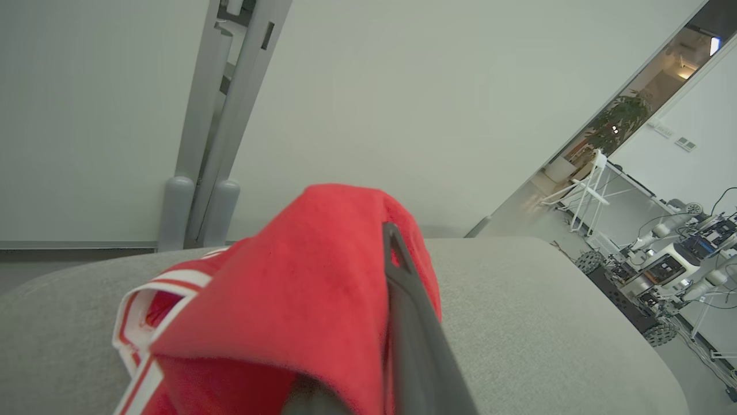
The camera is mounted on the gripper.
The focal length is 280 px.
Tell me the distance from the viewpoint to the seat at x=519, y=323.
A: 43 cm
B: 94 cm
-> A: 43 cm
Tell me the distance from the viewpoint to the spot at x=497, y=336.
A: 38 cm
B: 5 cm
C: 10 cm
D: 19 cm
-> A: 38 cm
Tell me the distance from the viewpoint to the pale wall at x=402, y=86.
A: 52 cm
B: 130 cm
C: 82 cm
D: 205 cm
-> A: 52 cm
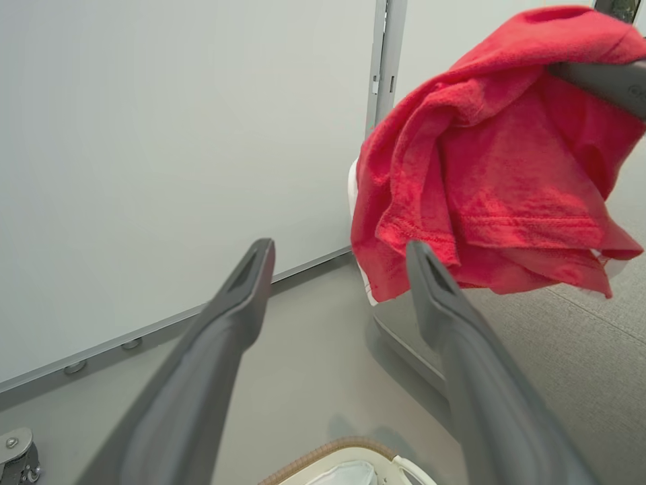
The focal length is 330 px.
Tell me the distance from the viewpoint to the red cloth at x=492, y=176.
A: 11 cm
B: 18 cm
C: 29 cm
D: 7 cm
-> B: 18 cm
Tell me the distance from the viewpoint to the spot at x=628, y=339.
A: 149 cm
B: 69 cm
C: 32 cm
-> C: 32 cm
Tell me the distance from the viewpoint to the spot at x=219, y=260.
A: 45 cm
B: 67 cm
-> B: 67 cm
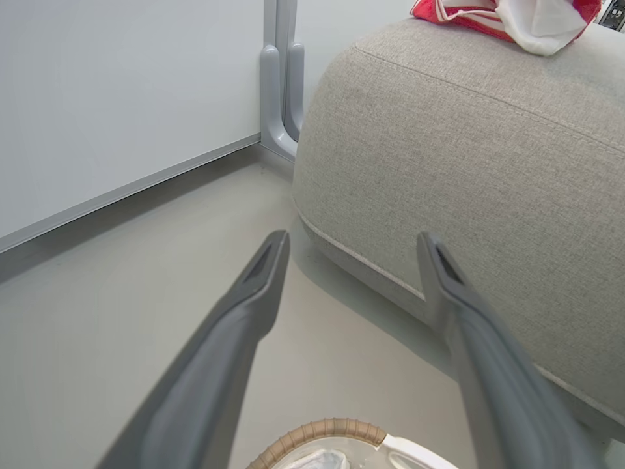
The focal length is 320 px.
Tell me the distance from the viewpoint to the spot at x=206, y=254.
A: 11 cm
B: 23 cm
C: 51 cm
-> C: 51 cm
Tell me the distance from the viewpoint to the spot at x=14, y=332.
A: 22 cm
B: 39 cm
-> B: 39 cm
Tell me the distance from the viewpoint to the spot at x=472, y=154.
A: 88 cm
B: 167 cm
C: 47 cm
D: 25 cm
-> D: 25 cm
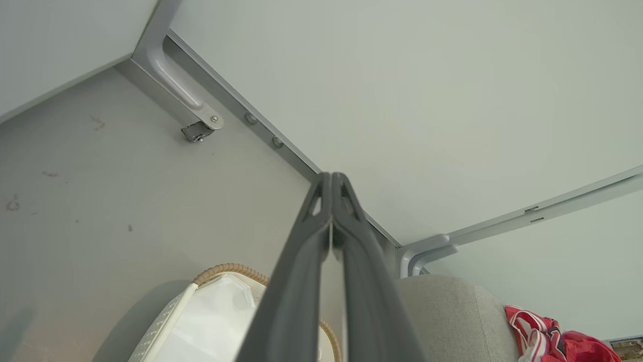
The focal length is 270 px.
Tell me the distance from the viewpoint to the partition walls at x=439, y=86.
A: 130 cm
B: 198 cm
C: 85 cm
D: 56 cm
-> D: 56 cm
Tell me the distance from the viewpoint to the spot at x=262, y=29.
A: 27 cm
B: 7 cm
C: 54 cm
D: 13 cm
-> C: 54 cm
Tell me the distance from the viewpoint to the spot at x=178, y=151.
A: 57 cm
B: 115 cm
-> A: 57 cm
